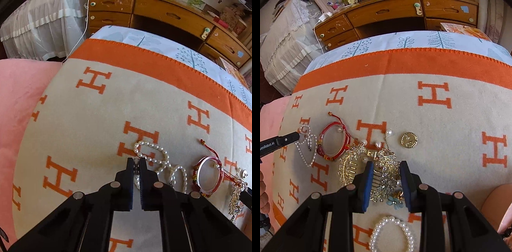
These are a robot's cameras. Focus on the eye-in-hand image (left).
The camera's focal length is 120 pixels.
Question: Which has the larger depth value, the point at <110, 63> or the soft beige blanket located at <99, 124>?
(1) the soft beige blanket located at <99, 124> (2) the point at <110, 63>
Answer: (2) the point at <110, 63>

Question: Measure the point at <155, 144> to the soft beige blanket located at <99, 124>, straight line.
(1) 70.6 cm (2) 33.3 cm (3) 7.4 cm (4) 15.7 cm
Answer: (3) 7.4 cm

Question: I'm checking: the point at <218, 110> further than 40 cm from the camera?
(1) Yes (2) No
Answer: (2) No

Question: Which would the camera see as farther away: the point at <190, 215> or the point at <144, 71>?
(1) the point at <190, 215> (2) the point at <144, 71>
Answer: (2) the point at <144, 71>

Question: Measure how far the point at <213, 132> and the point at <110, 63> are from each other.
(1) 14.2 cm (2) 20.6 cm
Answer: (2) 20.6 cm

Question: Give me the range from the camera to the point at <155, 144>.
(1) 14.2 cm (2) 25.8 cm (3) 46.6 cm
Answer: (1) 14.2 cm

